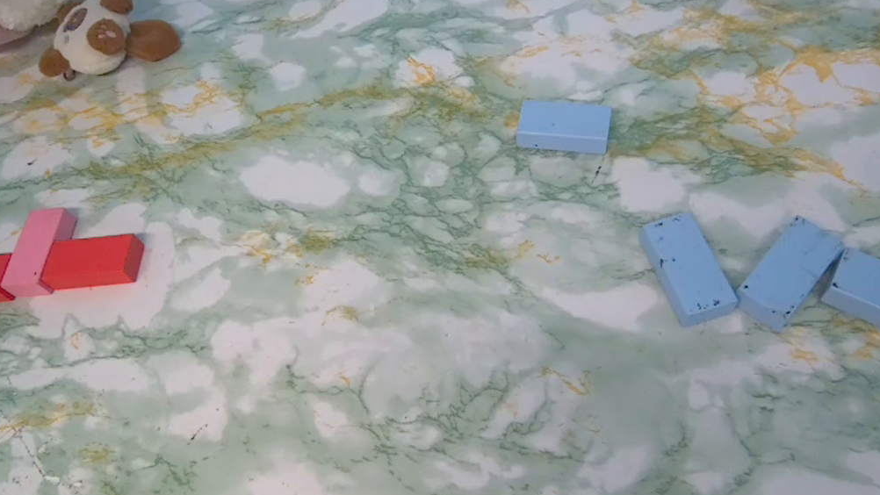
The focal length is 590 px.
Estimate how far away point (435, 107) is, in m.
0.436
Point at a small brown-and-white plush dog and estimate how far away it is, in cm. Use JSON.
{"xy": [94, 34], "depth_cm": 47.9}
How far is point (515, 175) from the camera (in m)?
0.398
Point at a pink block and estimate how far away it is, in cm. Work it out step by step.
Pixel: (46, 228)
Edges: (23, 297), (53, 209)
Apparent span = sqrt((53 - 23)^2 + (297 - 209)^2) = 93 px
Actual span ≈ 6.4 cm
Distance = focal length * actual span / apparent span = 590 * 6.4 / 93 = 40.6 cm
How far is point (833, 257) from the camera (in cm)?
32.6
